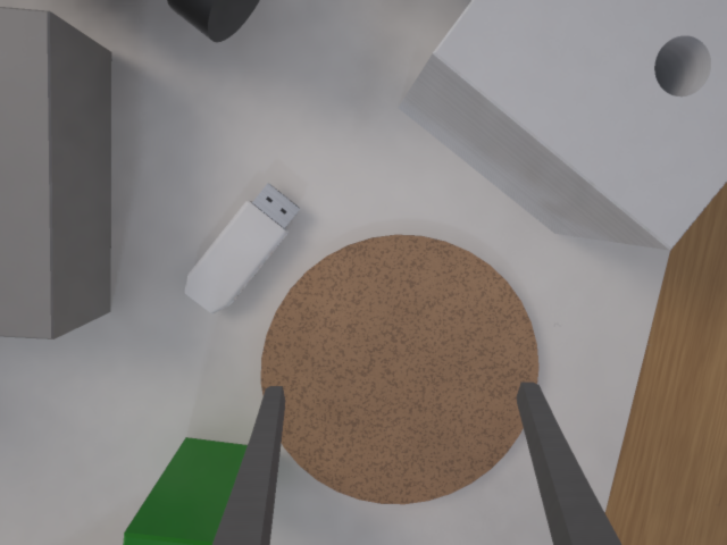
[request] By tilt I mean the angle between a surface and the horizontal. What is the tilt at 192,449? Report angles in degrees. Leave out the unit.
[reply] 90
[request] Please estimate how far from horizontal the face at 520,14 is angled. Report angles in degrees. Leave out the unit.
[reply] 0
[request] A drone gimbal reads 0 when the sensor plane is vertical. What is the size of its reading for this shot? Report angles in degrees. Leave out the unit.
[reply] 82
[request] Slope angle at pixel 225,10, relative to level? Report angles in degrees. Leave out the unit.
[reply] 90
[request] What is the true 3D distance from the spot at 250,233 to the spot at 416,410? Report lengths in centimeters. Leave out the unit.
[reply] 9
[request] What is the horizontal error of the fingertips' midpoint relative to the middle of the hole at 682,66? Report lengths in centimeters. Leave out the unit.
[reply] 10
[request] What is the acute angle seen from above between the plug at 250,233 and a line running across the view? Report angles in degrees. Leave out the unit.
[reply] 51
